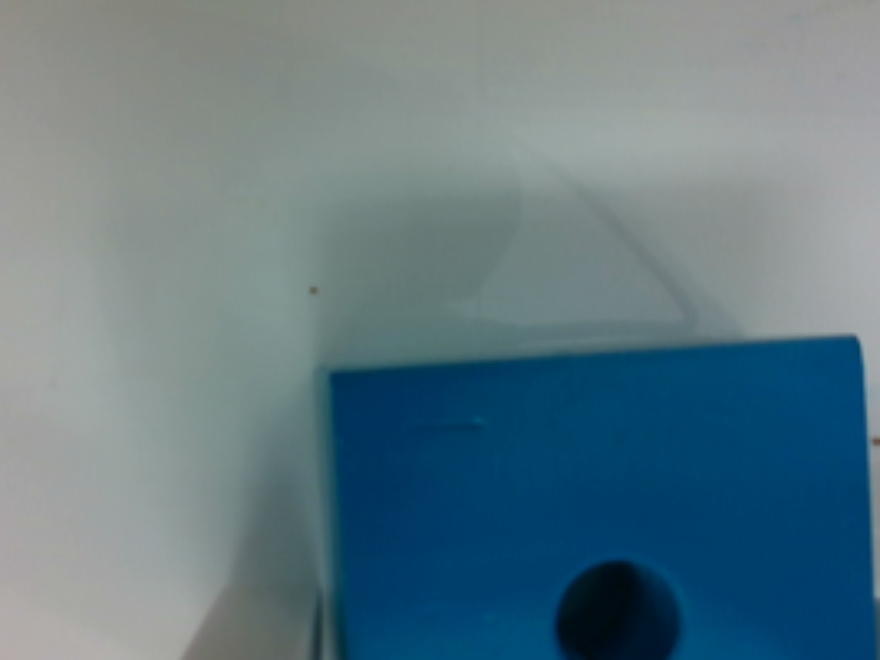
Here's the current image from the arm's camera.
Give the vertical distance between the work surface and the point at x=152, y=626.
The point at x=152, y=626 is 0 millimetres above the work surface.
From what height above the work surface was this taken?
The camera is 154 millimetres above the work surface.
